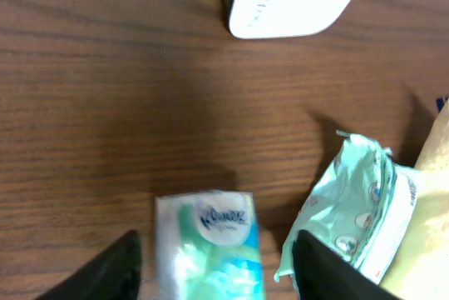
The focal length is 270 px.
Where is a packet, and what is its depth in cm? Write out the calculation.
Location: (209, 269)
Endpoints: (157, 246), (258, 244)
Size in the image = √((258 − 157)² + (246 − 244)²) = 101 px
Real size ≈ 5.3 cm
Distance from the camera = focal length × real size / size in the image = 270 × 5.3 / 101 = 14.2 cm
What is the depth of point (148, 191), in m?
0.166
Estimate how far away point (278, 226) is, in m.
0.181
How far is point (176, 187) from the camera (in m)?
0.171
